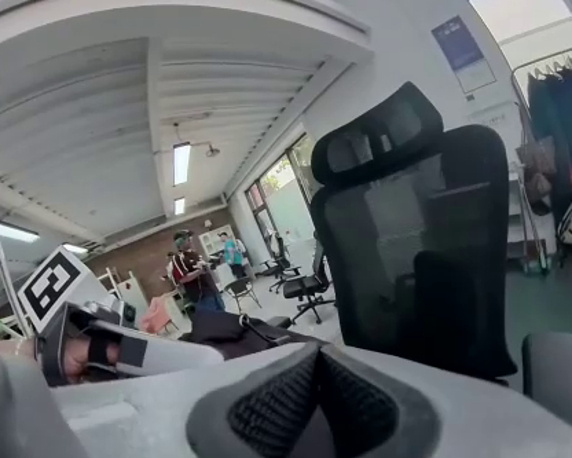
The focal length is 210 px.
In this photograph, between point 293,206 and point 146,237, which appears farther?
point 146,237

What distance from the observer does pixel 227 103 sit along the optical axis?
96.58 inches

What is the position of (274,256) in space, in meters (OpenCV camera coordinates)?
(-0.267, 0.612, 4.647)

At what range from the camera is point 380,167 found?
47.8cm

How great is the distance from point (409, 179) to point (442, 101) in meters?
1.814

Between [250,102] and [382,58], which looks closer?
[382,58]

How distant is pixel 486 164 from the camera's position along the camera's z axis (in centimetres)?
28.2

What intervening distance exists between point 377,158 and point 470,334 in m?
0.469

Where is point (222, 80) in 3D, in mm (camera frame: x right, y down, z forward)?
(-719, -1591, 1990)

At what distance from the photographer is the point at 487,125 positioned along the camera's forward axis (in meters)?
1.172

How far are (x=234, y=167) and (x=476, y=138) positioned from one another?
479.8 cm

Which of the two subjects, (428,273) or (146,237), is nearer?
(428,273)

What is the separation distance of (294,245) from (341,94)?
8.819ft

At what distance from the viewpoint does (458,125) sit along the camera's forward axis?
1.370 metres

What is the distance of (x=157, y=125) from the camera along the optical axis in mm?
1964

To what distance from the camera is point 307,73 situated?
2339 mm

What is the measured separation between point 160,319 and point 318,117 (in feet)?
16.482

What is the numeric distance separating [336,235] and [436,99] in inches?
74.53

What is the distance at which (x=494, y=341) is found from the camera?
269mm

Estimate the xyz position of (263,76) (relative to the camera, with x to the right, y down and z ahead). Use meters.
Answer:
(-0.302, -1.771, 2.161)

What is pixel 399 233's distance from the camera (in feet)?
1.472

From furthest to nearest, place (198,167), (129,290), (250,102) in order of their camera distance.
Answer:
(129,290) → (198,167) → (250,102)

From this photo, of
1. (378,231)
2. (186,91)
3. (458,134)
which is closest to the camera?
(458,134)
